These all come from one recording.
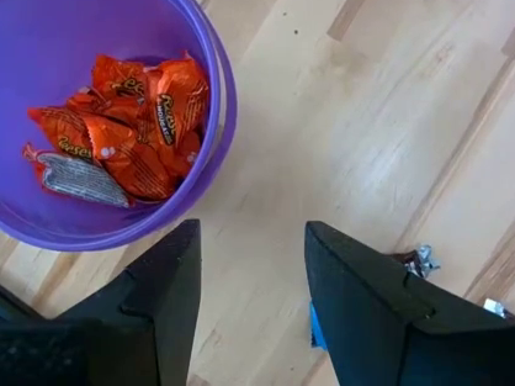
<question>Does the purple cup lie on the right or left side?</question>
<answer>left</answer>
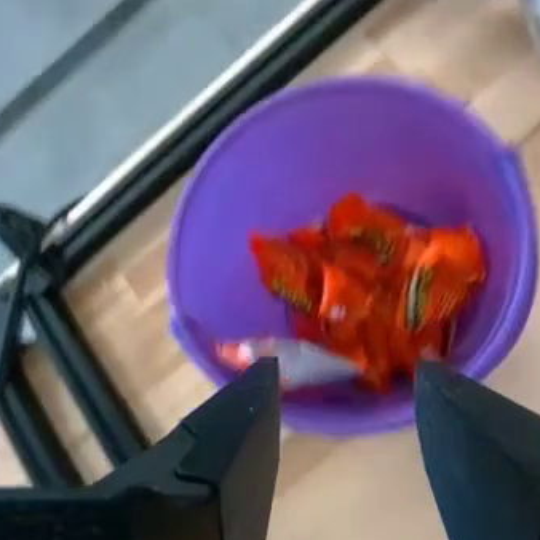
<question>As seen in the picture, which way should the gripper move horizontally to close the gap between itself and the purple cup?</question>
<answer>right</answer>
